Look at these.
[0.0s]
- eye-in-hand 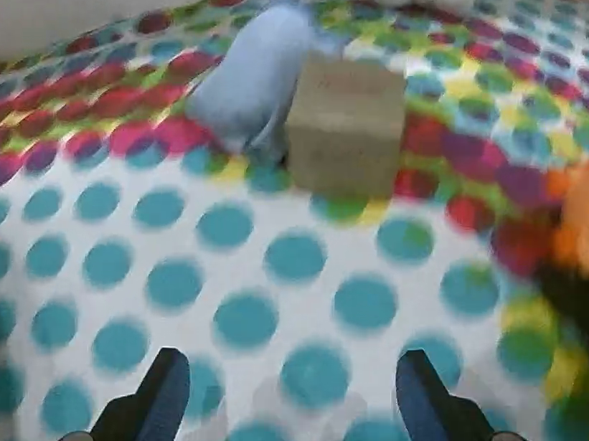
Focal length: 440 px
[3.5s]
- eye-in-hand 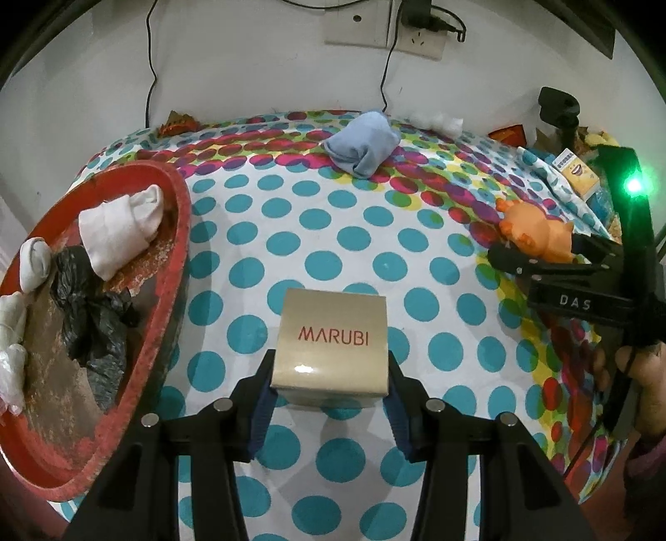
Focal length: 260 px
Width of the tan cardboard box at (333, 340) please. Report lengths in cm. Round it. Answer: Looks like 4cm.
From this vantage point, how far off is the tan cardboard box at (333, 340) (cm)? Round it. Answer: 9cm from the camera.
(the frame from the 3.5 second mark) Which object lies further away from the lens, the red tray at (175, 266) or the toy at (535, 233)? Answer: Looks like the toy.
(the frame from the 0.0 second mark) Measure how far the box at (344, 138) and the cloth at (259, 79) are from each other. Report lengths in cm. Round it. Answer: roughly 5cm
